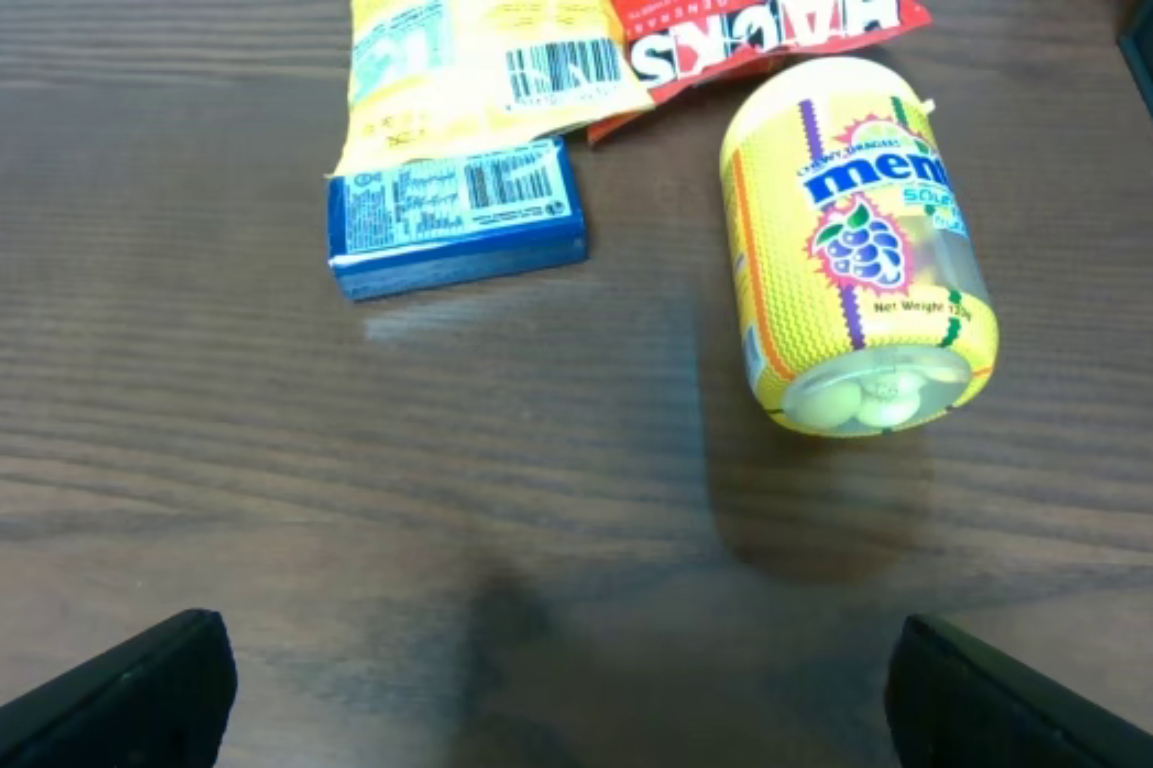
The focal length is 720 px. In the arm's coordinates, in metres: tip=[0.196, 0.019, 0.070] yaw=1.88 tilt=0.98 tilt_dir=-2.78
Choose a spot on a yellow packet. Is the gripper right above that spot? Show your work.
Yellow packet: pixel (485, 56)
Where the gripper would land: (574, 717)
Error right in the image ≈ -0.027 m
Error up in the image ≈ 0.198 m
Image right, in the arm's axes = (cos(yaw), sin(yaw)) = (cos(1.88), sin(1.88)) = (-0.304, 0.953)
Image up, in the arm's axes = (-sin(yaw), cos(yaw)) = (-0.953, -0.304)
Move = error right · image right + error up · image up = -0.027 · (-0.304, 0.953) + 0.198 · (-0.953, -0.304) = (-0.180, -0.086) m
Target = tip + move = (0.196, 0.019) + (-0.180, -0.086) = (0.016, -0.067) m
Distance to move = √((-0.180)² + (-0.086)²) = 0.199 m
Lined up (within 0.02 m)? 0.199 ≥ 0.02, so no
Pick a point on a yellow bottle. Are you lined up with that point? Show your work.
Yellow bottle: pixel (857, 245)
Where the gripper would land: (574, 717)
Error right in the image ≈ 0.066 m
Error up in the image ≈ 0.090 m
Image right, in the arm's axes = (cos(yaw), sin(yaw)) = (cos(1.88), sin(1.88)) = (-0.304, 0.953)
Image up, in the arm's axes = (-sin(yaw), cos(yaw)) = (-0.953, -0.304)
Move = error right · image right + error up · image up = 0.066 · (-0.304, 0.953) + 0.090 · (-0.953, -0.304) = (-0.106, 0.036) m
Target = tip + move = (0.196, 0.019) + (-0.106, 0.036) = (0.090, 0.055) m
Distance to move = √((-0.106)² + 0.036²) = 0.112 m
Lined up (within 0.02 m)? 0.112 ≥ 0.02, so no
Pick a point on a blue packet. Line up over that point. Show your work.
Blue packet: pixel (456, 212)
Where the gripper would land: (574, 717)
Error right in the image ≈ -0.034 m
Error up in the image ≈ 0.138 m
Image right, in the arm's axes = (cos(yaw), sin(yaw)) = (cos(1.88), sin(1.88)) = (-0.304, 0.953)
Image up, in the arm's axes = (-sin(yaw), cos(yaw)) = (-0.953, -0.304)
Move = error right · image right + error up · image up = -0.034 · (-0.304, 0.953) + 0.138 · (-0.953, -0.304) = (-0.121, -0.074) m
Target = tip + move = (0.196, 0.019) + (-0.121, -0.074) = (0.075, -0.055) m
Distance to move = √((-0.121)² + (-0.074)²) = 0.142 m
Lined up already (within 0.02 m)? 0.142 ≥ 0.02, so no
